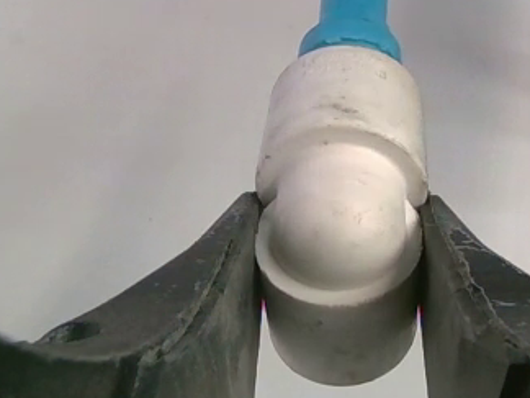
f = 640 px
How wide does the hand have to open to take the white fitting at pixel (x=342, y=182)?
(A) 19 mm (B) 30 mm
B

Range to the white fitting at pixel (x=342, y=182)?
(A) 179 mm (B) 119 mm
B

